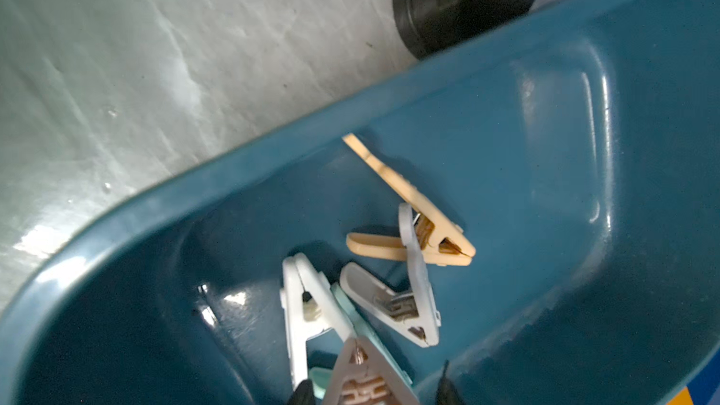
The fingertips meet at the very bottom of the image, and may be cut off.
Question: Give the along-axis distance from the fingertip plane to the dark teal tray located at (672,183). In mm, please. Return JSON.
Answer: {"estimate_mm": 87}

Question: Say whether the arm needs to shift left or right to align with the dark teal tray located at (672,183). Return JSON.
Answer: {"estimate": "right"}

